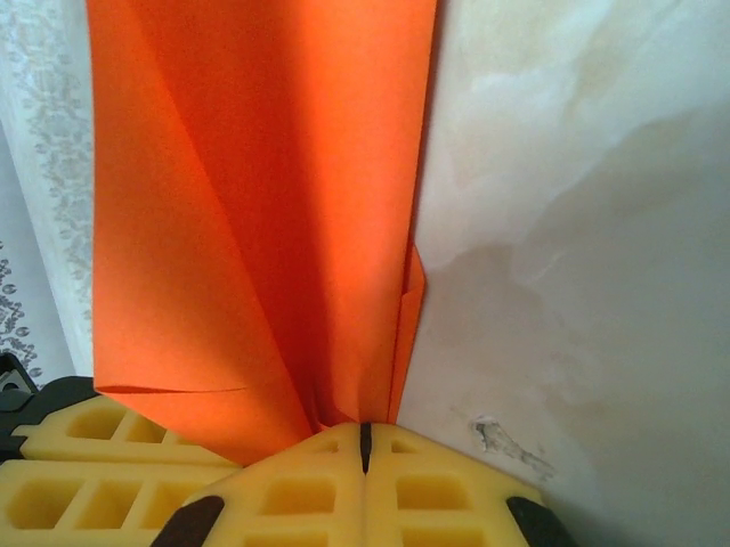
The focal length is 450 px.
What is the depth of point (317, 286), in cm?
8.4
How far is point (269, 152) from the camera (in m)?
0.075
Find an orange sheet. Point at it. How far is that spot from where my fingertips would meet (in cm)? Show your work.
Where the fingertips would meet: at (368, 447), depth ≈ 9.3 cm
Orange sheet: at (259, 274), depth ≈ 8.1 cm
Ahead = object depth - fingertip depth = 8.1 - 9.3 = -1.2 cm
Right of the fingertips ≈ -2.0 cm
Down from the fingertips ≈ -3.6 cm
Straight-line distance = √(ahead² + right² + down²) = √((-1.2)² + (-2.0)² + (-3.6)²) = 4.3 cm
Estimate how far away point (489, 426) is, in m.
0.071
